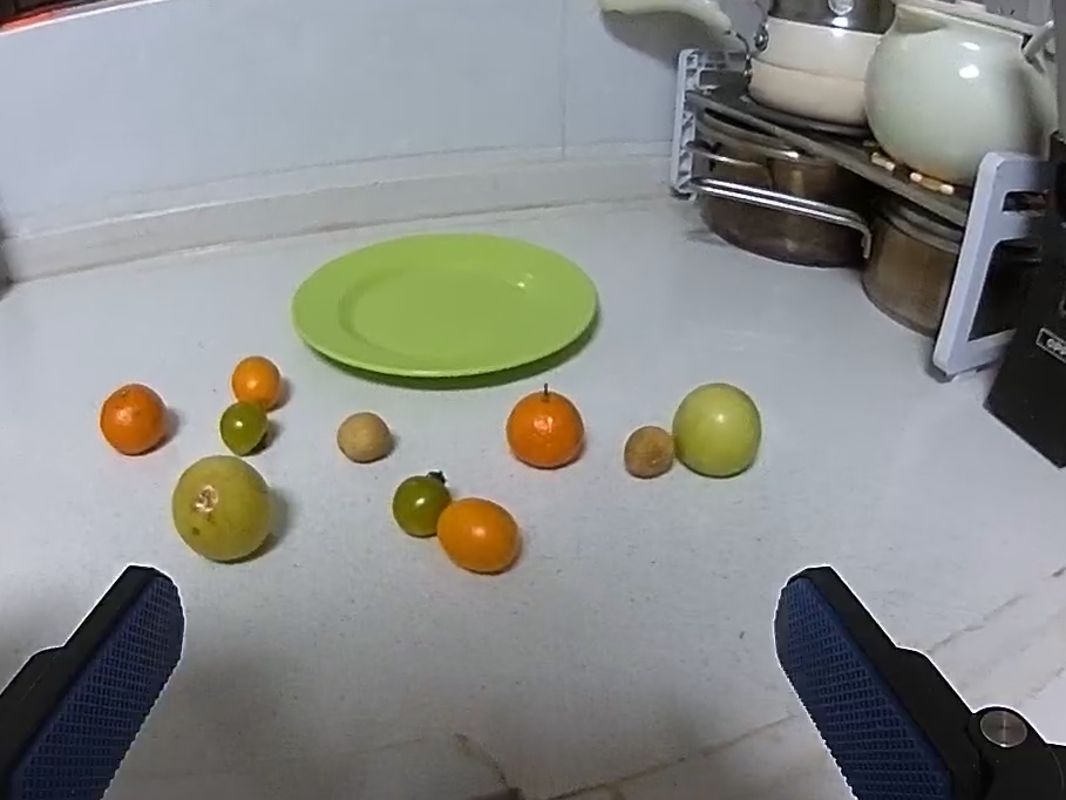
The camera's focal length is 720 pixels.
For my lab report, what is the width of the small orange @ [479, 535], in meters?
0.04 m
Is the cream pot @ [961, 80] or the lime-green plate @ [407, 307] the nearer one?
the cream pot
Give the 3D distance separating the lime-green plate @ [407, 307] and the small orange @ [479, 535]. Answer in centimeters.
26 cm
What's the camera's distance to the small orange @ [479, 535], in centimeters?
31 cm
